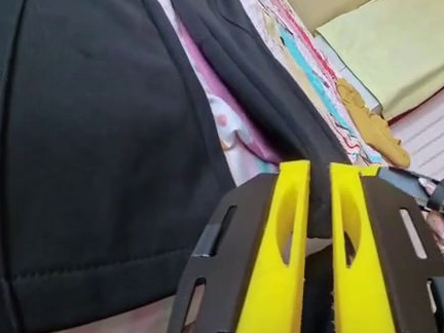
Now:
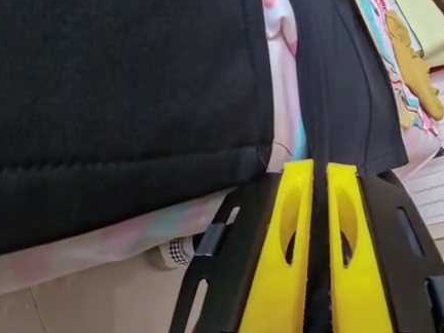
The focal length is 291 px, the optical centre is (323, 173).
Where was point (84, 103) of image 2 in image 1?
[116, 224]
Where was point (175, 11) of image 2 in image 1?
[158, 152]
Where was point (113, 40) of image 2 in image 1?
[125, 181]
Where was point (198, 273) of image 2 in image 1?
on the gripper
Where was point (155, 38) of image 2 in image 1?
[150, 174]
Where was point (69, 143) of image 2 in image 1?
[111, 250]
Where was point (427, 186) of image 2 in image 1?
hidden
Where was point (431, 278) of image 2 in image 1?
on the gripper
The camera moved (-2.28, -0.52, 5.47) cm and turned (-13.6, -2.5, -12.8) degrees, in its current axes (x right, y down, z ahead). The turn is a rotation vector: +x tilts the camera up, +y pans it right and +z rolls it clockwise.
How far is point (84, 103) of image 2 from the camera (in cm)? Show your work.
In image 1: (116, 224)
Lens distortion: too large to triangulate
Depth by eye ≈ 6.9 cm
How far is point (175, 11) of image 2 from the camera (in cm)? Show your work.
In image 1: (158, 152)
Lens distortion: too large to triangulate
Depth by eye ≈ 9.7 cm
